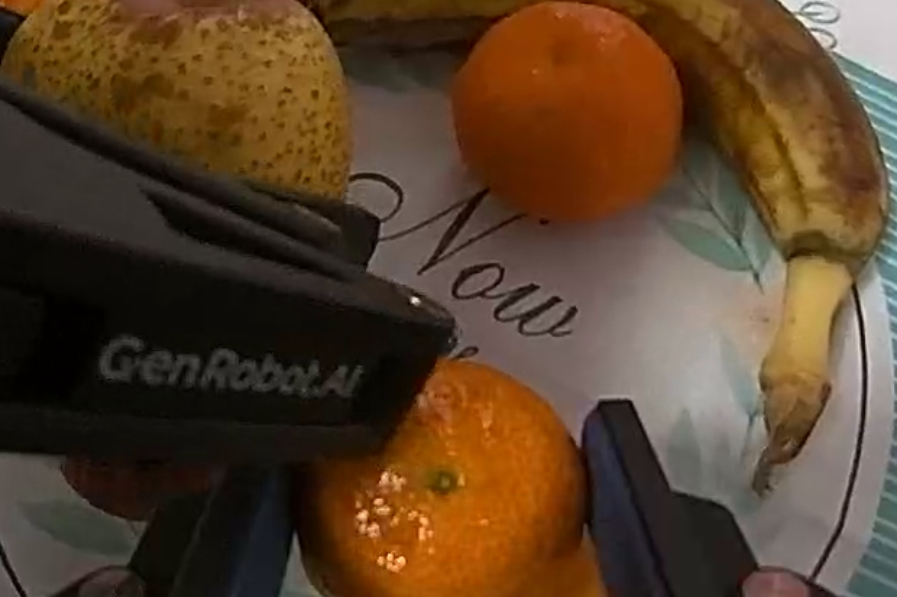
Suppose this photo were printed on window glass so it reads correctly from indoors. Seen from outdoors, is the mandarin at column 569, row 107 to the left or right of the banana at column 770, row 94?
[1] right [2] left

1

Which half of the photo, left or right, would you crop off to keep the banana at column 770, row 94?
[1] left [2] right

1

